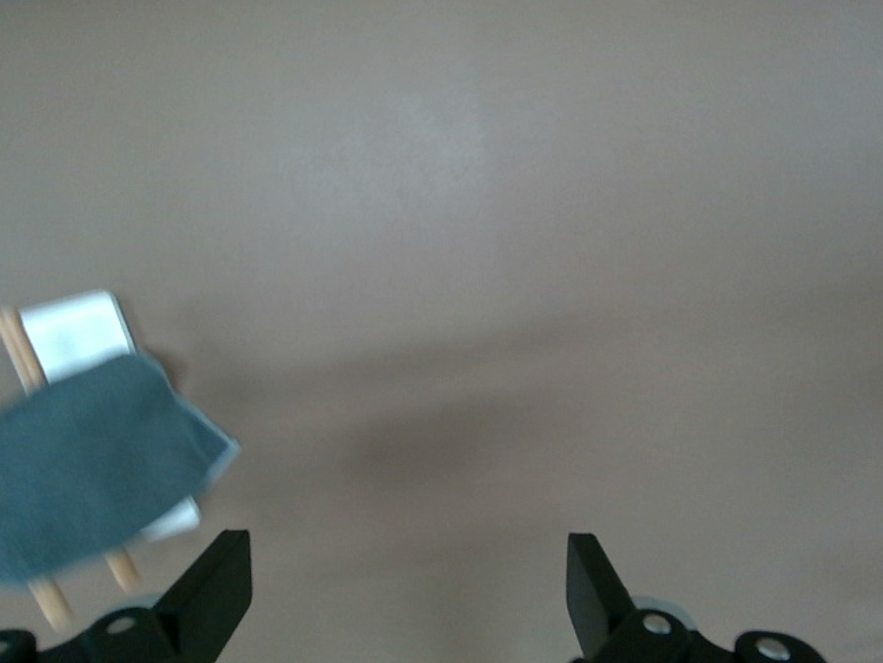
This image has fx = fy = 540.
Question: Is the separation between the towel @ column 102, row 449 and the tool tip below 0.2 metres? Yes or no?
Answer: No

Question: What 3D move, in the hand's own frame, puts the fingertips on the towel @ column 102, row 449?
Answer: Left 0.271 metres; down 0.053 metres; forward 0.266 metres

